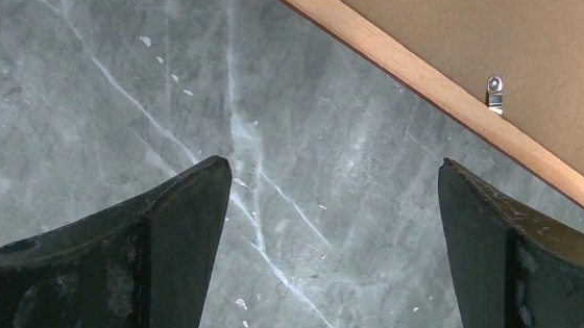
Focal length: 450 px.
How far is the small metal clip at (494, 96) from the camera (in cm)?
24.4
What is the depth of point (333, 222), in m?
0.245
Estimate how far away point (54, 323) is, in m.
0.061
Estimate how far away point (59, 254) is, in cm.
6.9
